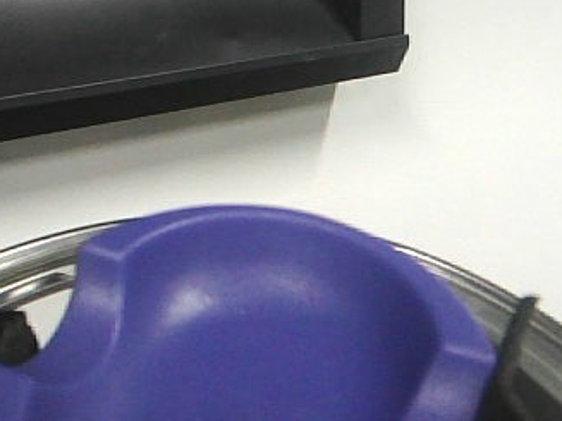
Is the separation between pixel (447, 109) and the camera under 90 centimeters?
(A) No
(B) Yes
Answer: B
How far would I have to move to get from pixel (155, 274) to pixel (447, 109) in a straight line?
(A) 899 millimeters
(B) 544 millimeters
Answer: B
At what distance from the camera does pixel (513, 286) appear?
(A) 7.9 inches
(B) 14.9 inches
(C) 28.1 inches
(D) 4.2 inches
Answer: C
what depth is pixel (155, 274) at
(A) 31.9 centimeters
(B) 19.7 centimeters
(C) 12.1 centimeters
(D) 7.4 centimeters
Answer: C
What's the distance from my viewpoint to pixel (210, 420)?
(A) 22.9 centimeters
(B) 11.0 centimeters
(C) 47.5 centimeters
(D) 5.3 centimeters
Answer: B
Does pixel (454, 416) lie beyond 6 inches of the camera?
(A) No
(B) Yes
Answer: A
